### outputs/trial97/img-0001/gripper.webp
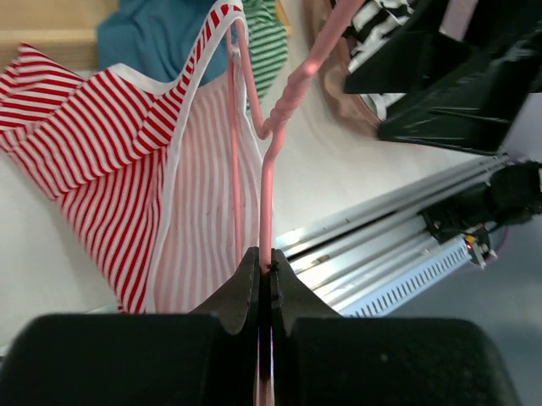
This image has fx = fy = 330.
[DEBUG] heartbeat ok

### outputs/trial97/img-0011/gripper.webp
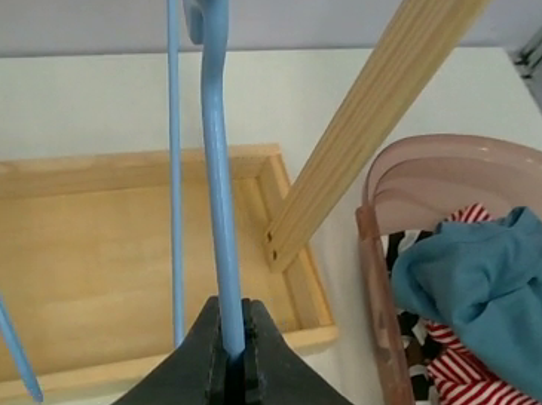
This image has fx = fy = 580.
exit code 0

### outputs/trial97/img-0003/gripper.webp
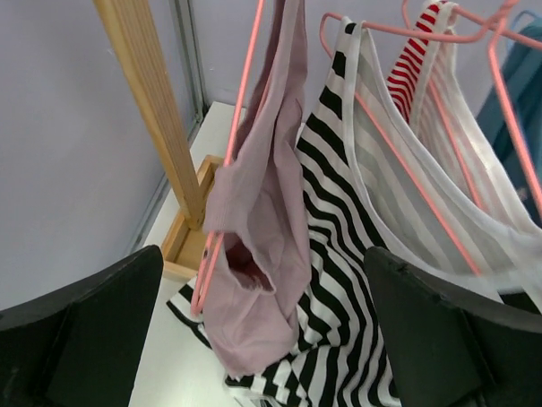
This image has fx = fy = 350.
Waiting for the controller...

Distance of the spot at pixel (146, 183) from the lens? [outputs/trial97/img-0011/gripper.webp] About 25.3 inches.
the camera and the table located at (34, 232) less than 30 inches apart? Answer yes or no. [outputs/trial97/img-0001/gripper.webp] Yes.
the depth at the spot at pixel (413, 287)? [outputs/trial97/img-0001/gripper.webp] About 20.8 inches.
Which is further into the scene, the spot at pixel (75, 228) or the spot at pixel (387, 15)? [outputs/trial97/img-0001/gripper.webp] The spot at pixel (387, 15).
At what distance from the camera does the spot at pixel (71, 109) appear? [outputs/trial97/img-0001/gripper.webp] About 13.3 inches.
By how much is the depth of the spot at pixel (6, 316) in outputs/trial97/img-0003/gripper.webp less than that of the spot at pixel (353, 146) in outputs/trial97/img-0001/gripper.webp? 18.7 inches.
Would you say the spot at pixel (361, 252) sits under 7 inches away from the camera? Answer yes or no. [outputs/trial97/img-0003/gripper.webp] No.
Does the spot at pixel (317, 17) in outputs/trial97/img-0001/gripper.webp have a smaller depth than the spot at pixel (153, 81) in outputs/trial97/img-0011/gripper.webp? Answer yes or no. Yes.
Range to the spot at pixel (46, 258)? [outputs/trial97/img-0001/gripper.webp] About 13.4 inches.
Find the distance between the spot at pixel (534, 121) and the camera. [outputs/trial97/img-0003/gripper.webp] About 12.1 inches.
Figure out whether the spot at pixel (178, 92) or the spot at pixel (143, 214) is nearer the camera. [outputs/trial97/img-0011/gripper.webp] The spot at pixel (143, 214).
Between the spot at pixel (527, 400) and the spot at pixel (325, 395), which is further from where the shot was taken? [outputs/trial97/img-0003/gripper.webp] The spot at pixel (325, 395).
